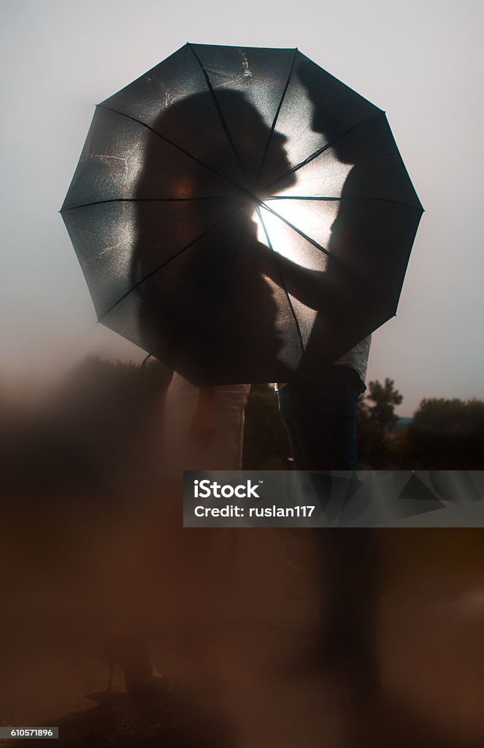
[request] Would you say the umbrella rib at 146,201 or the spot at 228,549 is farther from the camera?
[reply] the spot at 228,549
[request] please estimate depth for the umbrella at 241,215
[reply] 170.1 centimeters
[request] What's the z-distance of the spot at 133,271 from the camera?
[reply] 174.0 centimeters
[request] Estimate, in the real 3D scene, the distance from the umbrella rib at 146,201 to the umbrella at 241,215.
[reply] 27.0 centimeters
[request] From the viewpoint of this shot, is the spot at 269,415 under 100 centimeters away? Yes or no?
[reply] no
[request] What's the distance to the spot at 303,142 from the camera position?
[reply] 168.9 centimeters
